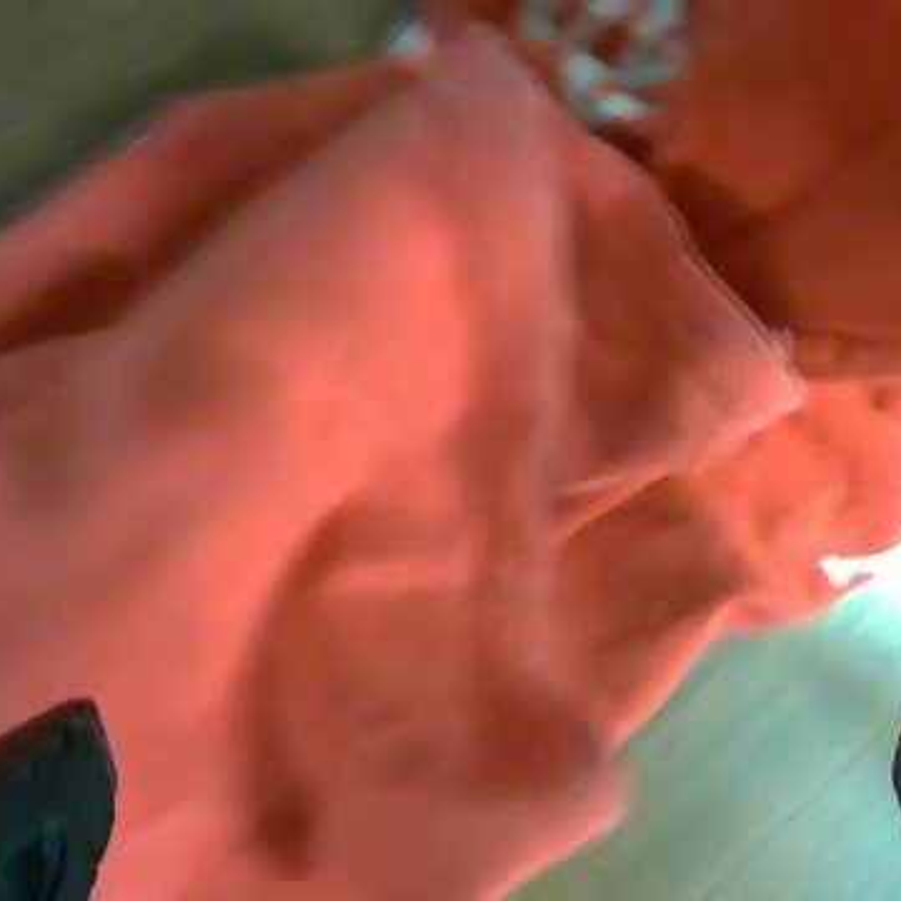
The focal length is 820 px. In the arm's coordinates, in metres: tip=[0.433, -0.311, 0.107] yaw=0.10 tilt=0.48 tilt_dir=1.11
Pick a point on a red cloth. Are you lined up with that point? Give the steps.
Red cloth: pixel (359, 476)
Spot straight below the gripper: (402, 589)
Offset right in the picture ≈ -0.010 m
Offset up in the picture ≈ 0.024 m
Picture right, in the arm's axes = (cos(yaw), sin(yaw)) = (cos(0.10), sin(0.10)) = (0.995, 0.100)
Picture up, in the arm's axes = (-sin(yaw), cos(yaw)) = (-0.100, 0.995)
Move = offset right × picture right + offset up × picture up = -0.010 × (0.995, 0.100) + 0.024 × (-0.100, 0.995) = (-0.012, 0.023) m
New position = tip + move = (0.433, -0.311) + (-0.012, 0.023) = (0.421, -0.288) m
Length of the move = √((-0.012)² + 0.023²) = 0.026 m
Lined up (within 0.02 m)? 0.026 ≥ 0.02, so no
